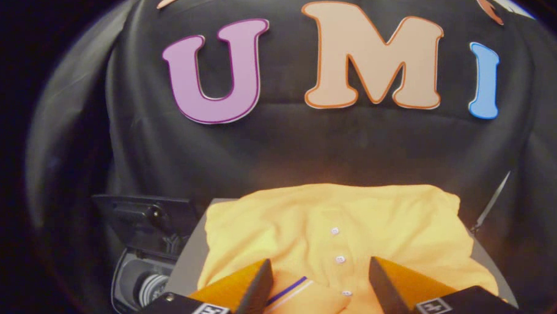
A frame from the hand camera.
- Can you measure the grey table at <187, 265> to pixel <490, 187>, in m? No need to be exact. Leave out the unit.
= 0.90
- Estimate how far from the lens pixel <247, 239> is. Use m. No need to be exact. Leave out the unit.
= 0.17
- distance from camera to the grey table at <187, 265>, in m? No need to be exact. Leave out the unit.
= 0.18
- Is pixel <320, 163> more remote from the camera than pixel <351, 32>?
= Yes
- At what distance from the camera does pixel <490, 187> appear, in m? No need to be exact. Leave out the unit.
= 0.41
- Range to pixel <402, 70>, in m? No need to be exact. Leave out the unit.
= 0.34
- Estimate how far from the lens pixel <444, 164> is. Use m. No need to be exact. Leave out the unit.
= 0.43
